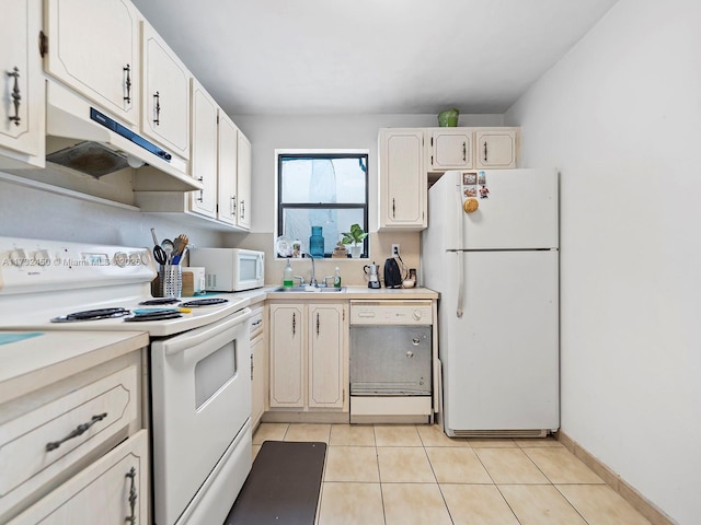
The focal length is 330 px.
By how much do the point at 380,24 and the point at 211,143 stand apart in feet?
4.09

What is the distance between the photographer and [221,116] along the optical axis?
231 cm

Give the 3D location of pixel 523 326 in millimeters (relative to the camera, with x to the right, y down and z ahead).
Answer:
(1110, 412, 2139)

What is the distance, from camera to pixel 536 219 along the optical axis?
2135 mm

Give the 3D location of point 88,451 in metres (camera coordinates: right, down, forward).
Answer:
(-0.58, 0.41, 0.73)

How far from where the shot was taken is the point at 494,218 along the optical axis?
2.14 metres

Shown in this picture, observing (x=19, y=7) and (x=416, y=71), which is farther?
(x=416, y=71)

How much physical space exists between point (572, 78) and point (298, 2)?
5.57 ft

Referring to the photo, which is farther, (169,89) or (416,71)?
(416,71)

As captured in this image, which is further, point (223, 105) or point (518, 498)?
point (223, 105)

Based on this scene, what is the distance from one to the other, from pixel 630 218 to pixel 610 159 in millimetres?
350

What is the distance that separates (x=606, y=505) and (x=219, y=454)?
71.0 inches

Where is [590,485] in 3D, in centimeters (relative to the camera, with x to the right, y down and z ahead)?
(125, 116, 173)

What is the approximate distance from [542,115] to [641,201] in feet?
3.79

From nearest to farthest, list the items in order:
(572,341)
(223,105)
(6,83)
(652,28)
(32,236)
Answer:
1. (6,83)
2. (32,236)
3. (652,28)
4. (572,341)
5. (223,105)

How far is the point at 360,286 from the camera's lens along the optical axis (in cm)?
306

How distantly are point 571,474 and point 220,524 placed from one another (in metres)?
1.80

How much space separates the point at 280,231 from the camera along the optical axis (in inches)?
127

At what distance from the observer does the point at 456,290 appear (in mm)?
2150

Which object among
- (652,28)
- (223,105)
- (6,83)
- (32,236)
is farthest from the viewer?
(223,105)

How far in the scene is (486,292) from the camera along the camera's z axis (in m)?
2.15

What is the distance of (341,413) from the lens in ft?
7.93

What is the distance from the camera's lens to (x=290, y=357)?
2.39 meters
